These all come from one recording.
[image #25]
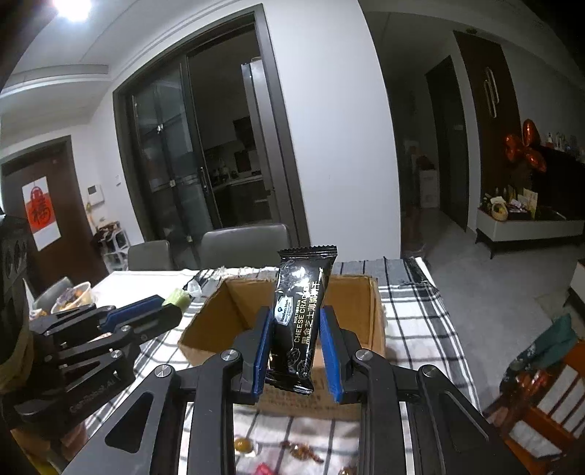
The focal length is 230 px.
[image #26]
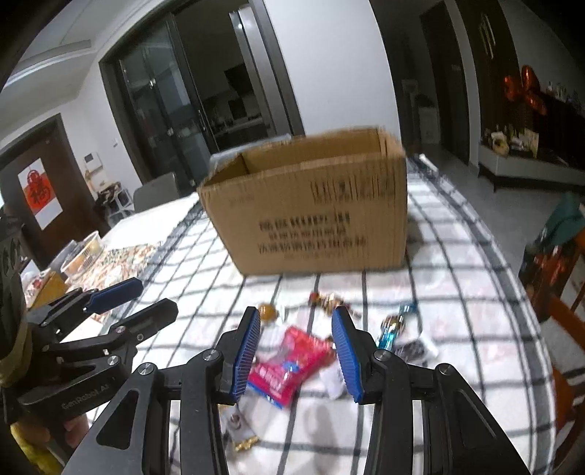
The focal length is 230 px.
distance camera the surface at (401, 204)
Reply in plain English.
It's about 0.7 ft away.
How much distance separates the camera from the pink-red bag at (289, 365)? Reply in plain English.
Roughly 0.6 ft.
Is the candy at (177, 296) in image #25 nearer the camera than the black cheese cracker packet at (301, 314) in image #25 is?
No.
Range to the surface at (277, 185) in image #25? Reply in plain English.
Somewhere near 5.0 ft.
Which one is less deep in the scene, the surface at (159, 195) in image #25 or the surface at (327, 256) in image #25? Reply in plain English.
The surface at (327, 256) in image #25, by the look of it.
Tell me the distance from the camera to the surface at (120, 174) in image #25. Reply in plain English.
I'd estimate 5.1 ft.
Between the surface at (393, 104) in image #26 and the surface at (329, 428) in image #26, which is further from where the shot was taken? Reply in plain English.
The surface at (393, 104) in image #26 is farther.
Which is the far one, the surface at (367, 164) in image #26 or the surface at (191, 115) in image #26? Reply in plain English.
The surface at (191, 115) in image #26, I'd say.
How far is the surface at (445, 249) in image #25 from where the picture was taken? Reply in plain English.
I'd estimate 6.2 ft.
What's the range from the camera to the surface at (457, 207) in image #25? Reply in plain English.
7.5 ft from the camera.
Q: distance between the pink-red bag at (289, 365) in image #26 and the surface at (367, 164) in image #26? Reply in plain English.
Somewhere around 0.6 ft.
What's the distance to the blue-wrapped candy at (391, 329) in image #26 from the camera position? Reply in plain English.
Approximately 0.6 ft.
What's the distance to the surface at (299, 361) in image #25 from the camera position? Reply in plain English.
Its depth is about 0.4 ft.
